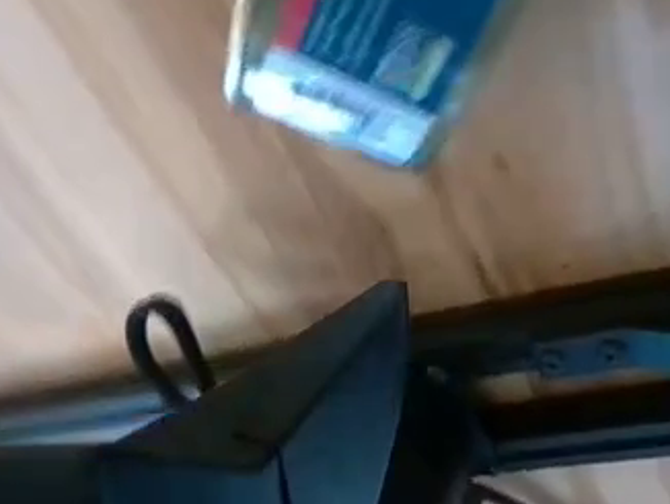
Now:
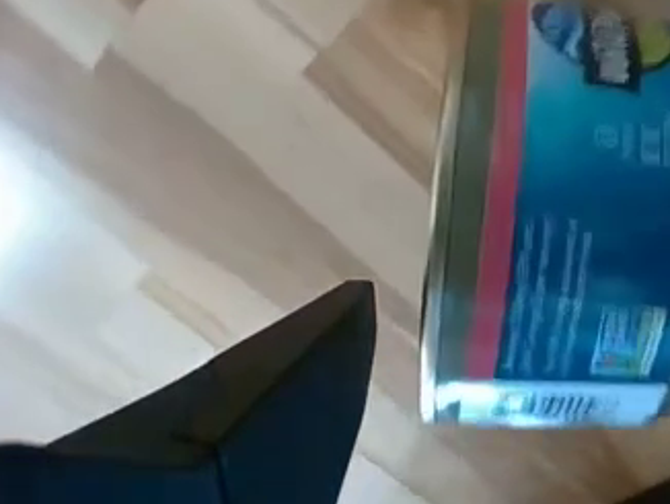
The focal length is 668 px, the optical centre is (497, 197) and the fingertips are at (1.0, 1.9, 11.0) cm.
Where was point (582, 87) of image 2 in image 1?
out of view
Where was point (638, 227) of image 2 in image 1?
out of view
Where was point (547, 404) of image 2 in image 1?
[334, 103]
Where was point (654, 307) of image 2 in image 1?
[443, 36]
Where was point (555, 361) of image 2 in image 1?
[349, 54]
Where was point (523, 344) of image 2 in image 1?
[327, 27]
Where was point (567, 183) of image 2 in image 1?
out of view
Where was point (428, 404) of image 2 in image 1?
[231, 80]
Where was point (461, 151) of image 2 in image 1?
out of view
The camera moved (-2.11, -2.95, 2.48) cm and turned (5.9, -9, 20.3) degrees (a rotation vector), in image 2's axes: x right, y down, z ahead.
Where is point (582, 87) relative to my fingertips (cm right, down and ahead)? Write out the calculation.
In image 1: out of view, so can't triangulate
Depth ~ 10.3 cm
Right of the camera = (x - centre x) * depth / focal length = (582 - 497) * 10.3 / 668 = 1.3 cm
Down from the camera = (y - centre y) * depth / focal length = (87 - 197) * 10.3 / 668 = -1.7 cm
From the fingertips = (right, down, depth) - fingertips = (1.3, -1.7, 10.3) - (1.0, 1.9, 11.0) = (0.3, -3.6, -0.7) cm
Between the fingers? no
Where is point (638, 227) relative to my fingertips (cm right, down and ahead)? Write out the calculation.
In image 1: out of view, so can't triangulate
Depth ~ 9.8 cm
Right of the camera = (x - centre x) * depth / focal length = (638 - 497) * 9.8 / 668 = 2.1 cm
Down from the camera = (y - centre y) * depth / focal length = (227 - 197) * 9.8 / 668 = 0.4 cm
From the fingertips = (right, down, depth) - fingertips = (2.1, 0.4, 9.8) - (1.0, 1.9, 11.0) = (1.1, -1.5, -1.2) cm
Between the fingers? maybe
